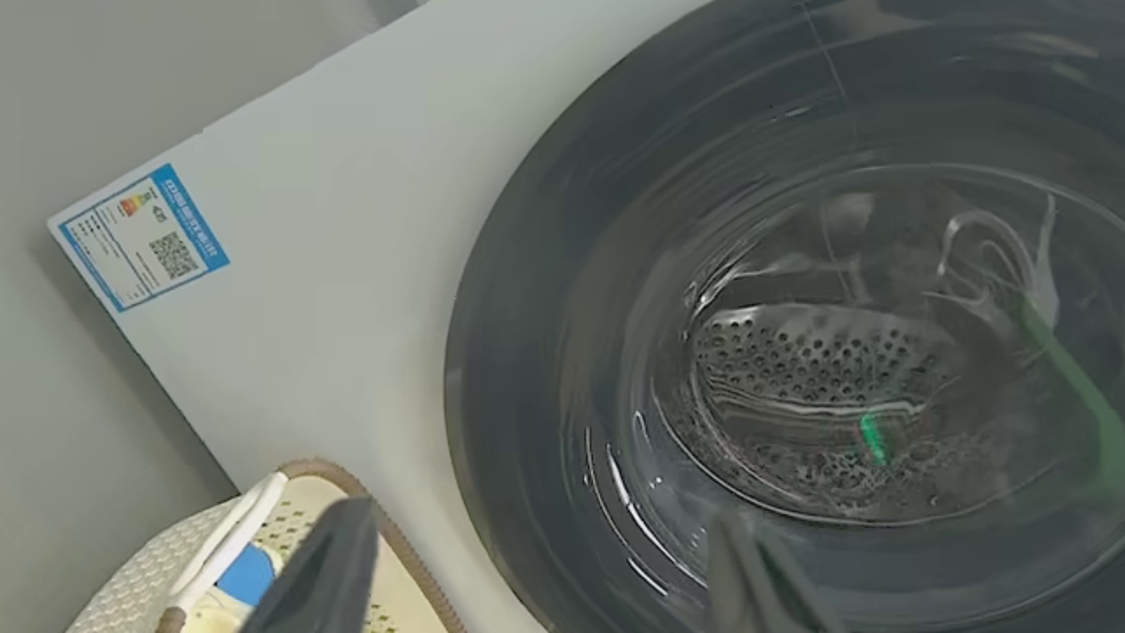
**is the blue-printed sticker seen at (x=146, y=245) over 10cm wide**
nope

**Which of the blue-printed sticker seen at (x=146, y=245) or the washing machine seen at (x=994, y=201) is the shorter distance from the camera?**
the washing machine

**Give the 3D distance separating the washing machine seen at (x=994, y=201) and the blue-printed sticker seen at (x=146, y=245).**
465mm

